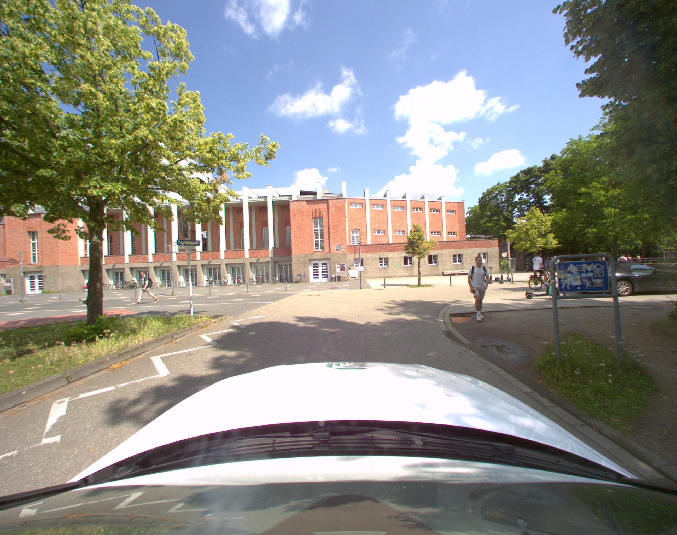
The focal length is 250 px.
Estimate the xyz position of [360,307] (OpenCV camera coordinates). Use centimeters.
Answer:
(63, 150, 920)

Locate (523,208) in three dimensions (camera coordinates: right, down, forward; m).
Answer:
(27.30, -8.69, 38.44)

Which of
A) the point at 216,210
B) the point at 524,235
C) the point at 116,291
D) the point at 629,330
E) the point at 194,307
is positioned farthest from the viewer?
the point at 116,291

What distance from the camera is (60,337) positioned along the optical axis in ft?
18.5

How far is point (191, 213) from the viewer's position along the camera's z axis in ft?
25.4

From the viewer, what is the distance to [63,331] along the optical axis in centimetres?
578

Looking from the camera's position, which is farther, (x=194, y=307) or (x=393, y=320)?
(x=194, y=307)

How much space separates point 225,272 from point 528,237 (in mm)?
30507

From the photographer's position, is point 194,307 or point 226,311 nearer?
point 226,311

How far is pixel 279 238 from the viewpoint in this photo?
32484 millimetres

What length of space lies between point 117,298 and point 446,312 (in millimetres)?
23318

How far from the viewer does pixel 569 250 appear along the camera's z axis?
3882 centimetres

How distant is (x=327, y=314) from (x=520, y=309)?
5.95 m

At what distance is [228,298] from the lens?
613 inches

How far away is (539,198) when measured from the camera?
38019mm

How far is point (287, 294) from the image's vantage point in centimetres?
1636

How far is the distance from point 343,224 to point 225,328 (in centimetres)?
2215

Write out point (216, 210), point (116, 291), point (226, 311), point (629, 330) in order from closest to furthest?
point (629, 330), point (216, 210), point (226, 311), point (116, 291)

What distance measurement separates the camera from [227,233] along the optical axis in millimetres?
32625

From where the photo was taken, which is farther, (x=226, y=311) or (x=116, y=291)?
(x=116, y=291)

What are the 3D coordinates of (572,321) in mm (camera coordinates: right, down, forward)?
(5383, 1299, 5957)

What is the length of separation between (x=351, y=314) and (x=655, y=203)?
7149mm

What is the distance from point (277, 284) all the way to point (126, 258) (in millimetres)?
19622
